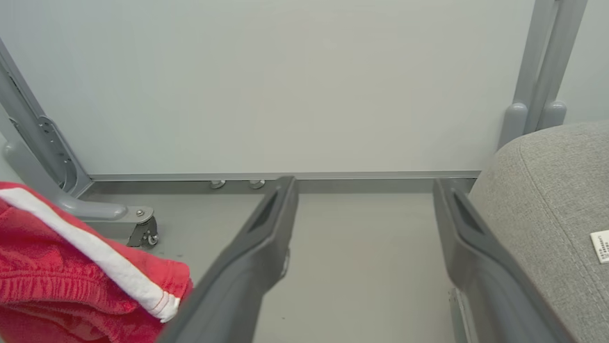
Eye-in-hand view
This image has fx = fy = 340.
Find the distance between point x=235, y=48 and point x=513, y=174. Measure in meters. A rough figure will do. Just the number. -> 0.49
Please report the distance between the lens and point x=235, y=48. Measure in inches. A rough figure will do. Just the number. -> 24
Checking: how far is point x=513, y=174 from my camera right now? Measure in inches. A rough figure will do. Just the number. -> 13
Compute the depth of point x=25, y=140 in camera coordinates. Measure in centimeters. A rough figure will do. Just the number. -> 75
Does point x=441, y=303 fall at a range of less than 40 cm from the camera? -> No
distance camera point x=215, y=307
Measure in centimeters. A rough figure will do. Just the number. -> 7
